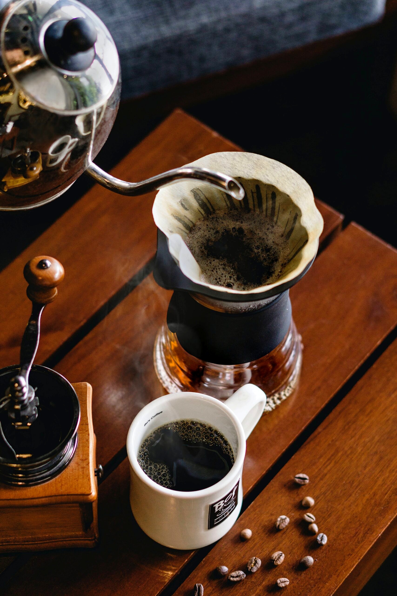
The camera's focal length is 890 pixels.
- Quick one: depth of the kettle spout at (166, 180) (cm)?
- Approximately 57.0 cm.
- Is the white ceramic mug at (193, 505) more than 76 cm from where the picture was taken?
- No
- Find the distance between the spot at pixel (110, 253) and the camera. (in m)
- The spot at pixel (110, 253) sits about 0.787 m away.
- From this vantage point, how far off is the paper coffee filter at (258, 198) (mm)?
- Approximately 670 mm.
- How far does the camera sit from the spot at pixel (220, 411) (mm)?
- It's 617 mm away.
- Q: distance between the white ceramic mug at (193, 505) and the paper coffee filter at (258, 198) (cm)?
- Around 23.1 cm, point to point.
